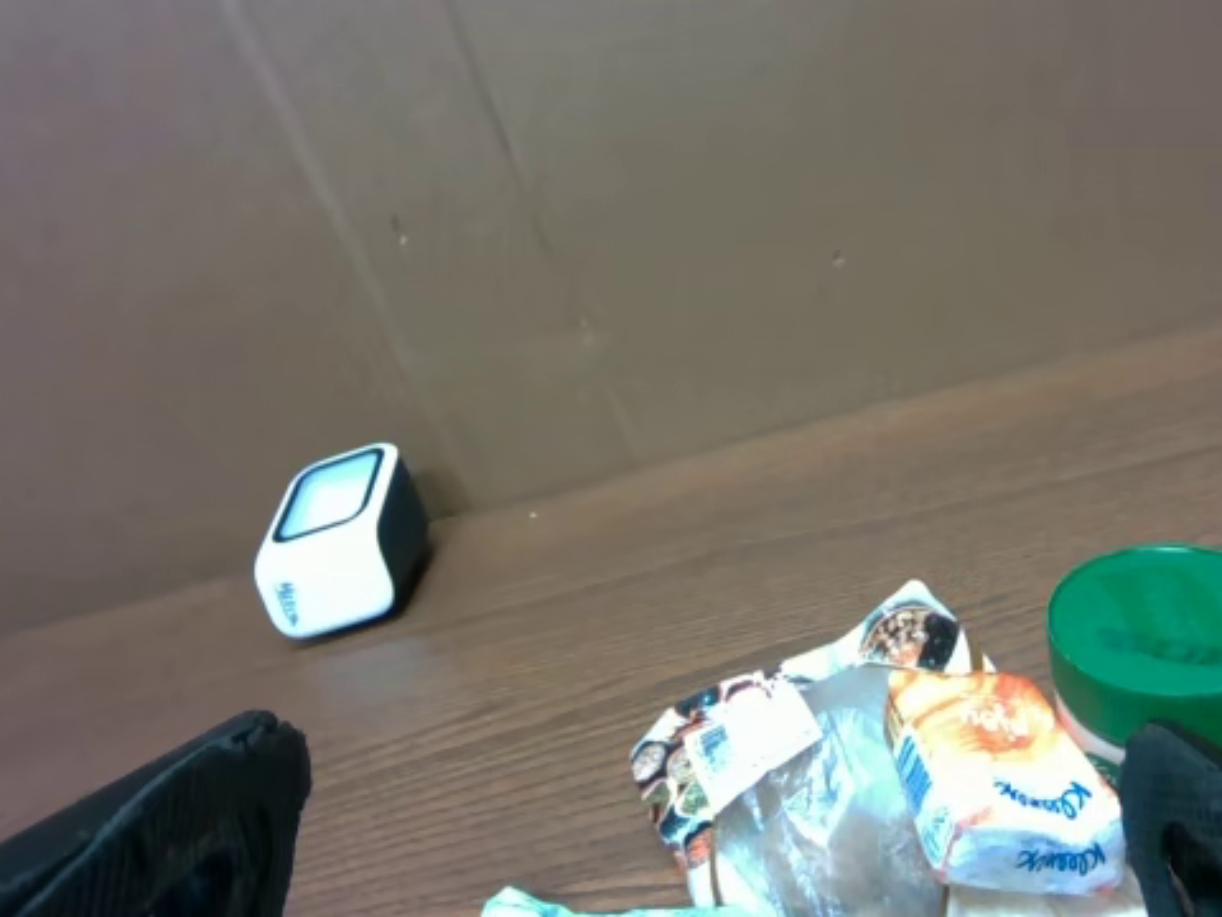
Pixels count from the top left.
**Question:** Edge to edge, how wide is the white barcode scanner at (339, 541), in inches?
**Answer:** 4.7 in

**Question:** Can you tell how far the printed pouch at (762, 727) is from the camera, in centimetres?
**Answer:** 31.1 cm

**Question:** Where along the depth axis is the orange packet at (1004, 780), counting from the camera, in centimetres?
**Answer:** 23.2 cm

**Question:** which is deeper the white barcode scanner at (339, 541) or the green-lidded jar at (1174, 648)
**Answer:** The white barcode scanner

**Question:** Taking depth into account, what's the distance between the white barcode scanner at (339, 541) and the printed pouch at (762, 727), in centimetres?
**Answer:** 36.1 cm

